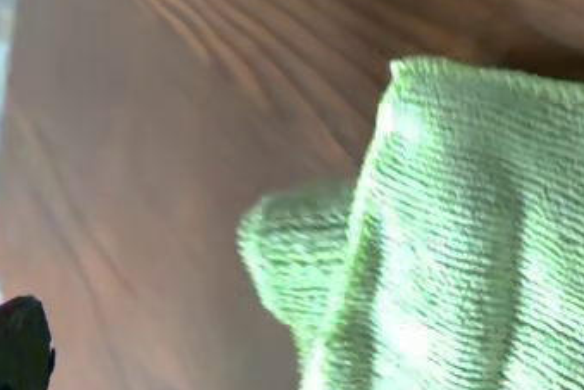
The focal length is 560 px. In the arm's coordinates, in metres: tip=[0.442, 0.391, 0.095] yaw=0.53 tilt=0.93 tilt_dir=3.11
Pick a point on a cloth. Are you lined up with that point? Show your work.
Cloth: pixel (548, 195)
Where the gripper would land if it went straight down: (481, 290)
Offset right in the image ≈ 0.012 m
Offset up in the image ≈ 0.023 m
Image right, in the arm's axes = (cos(yaw), sin(yaw)) = (cos(0.53), sin(0.53)) = (0.863, 0.506)
Image up, in the arm's axes = (-sin(yaw), cos(yaw)) = (-0.506, 0.863)
Move = offset right × image right + offset up × image up = 0.012 × (0.863, 0.506) + 0.023 × (-0.506, 0.863) = (-0.001, 0.026) m
Target = tip + move = (0.442, 0.391) + (-0.001, 0.026) = (0.441, 0.417) m
Distance to move = √((-0.001)² + 0.026²) = 0.026 m
Lined up (within 0.02 m)? 0.026 ≥ 0.02, so no
